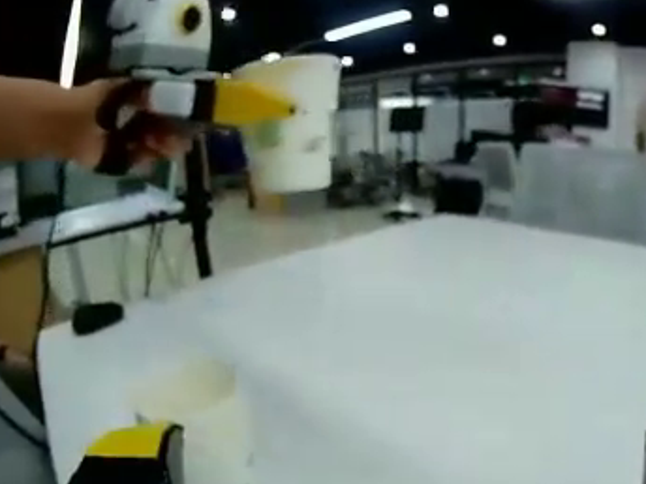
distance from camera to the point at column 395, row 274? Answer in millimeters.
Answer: 726
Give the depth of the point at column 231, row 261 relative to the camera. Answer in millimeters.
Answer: 3880
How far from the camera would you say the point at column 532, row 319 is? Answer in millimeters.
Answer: 492
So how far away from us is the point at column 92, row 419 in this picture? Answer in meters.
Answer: 0.337
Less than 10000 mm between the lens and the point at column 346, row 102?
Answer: Yep.
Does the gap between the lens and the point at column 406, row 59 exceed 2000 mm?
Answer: Yep.
